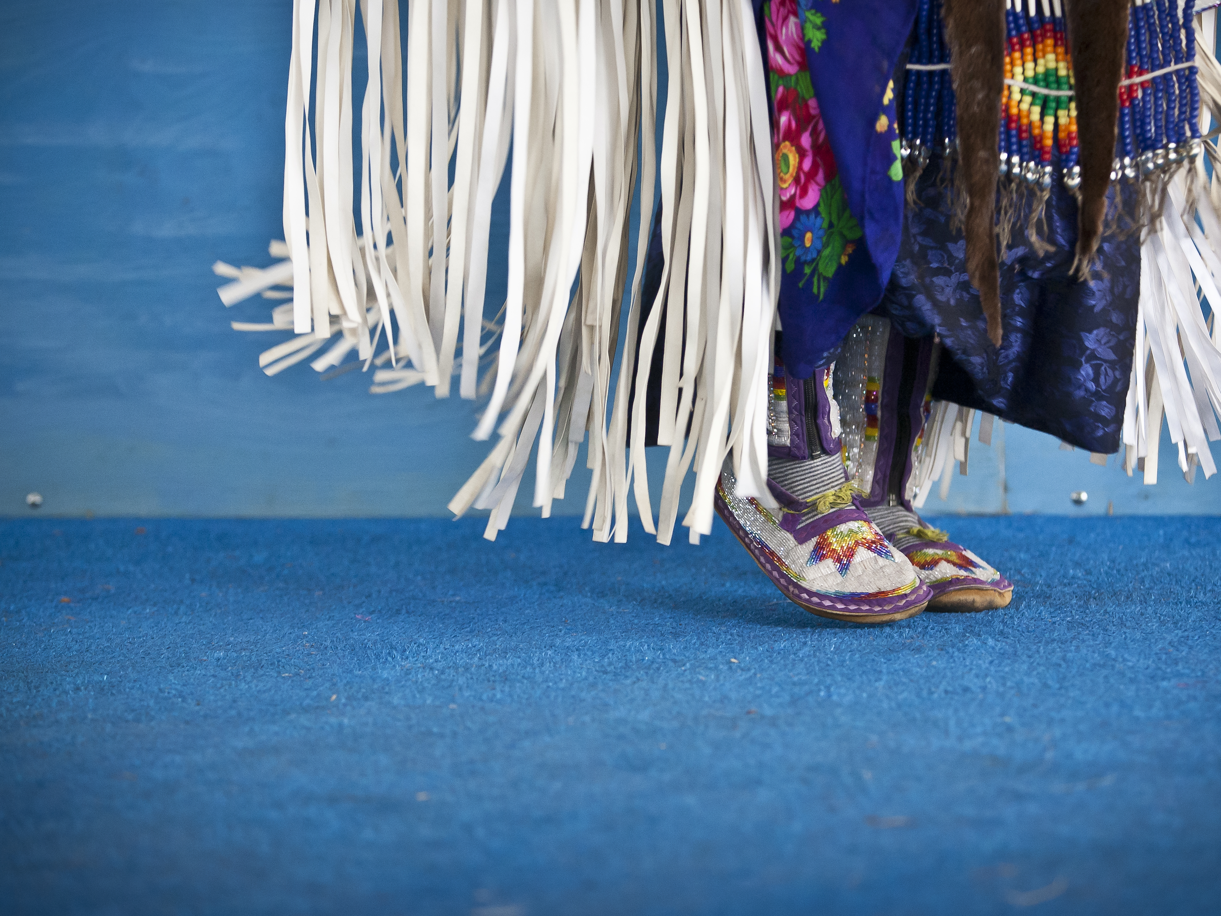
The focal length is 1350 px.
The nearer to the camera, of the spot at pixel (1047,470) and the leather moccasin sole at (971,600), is the leather moccasin sole at (971,600).
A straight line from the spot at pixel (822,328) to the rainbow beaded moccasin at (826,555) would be 0.20 metres long.
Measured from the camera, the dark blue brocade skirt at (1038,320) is 1.21 metres away.
